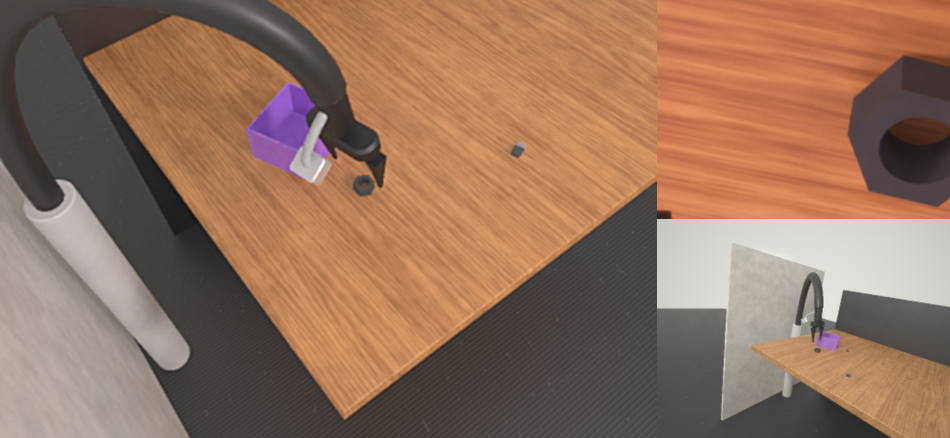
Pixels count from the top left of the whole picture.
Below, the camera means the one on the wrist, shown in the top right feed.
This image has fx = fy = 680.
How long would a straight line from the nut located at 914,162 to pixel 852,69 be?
That's roughly 0.030 metres.

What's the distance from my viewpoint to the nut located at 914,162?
The nut located at 914,162 sits about 0.177 metres away.

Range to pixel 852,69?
0.174 metres.

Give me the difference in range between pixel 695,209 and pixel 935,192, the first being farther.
About 0.039 metres further away.

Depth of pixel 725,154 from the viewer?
It's roughly 0.196 metres from the lens.

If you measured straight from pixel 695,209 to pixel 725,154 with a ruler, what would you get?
About 0.024 metres, straight-line.

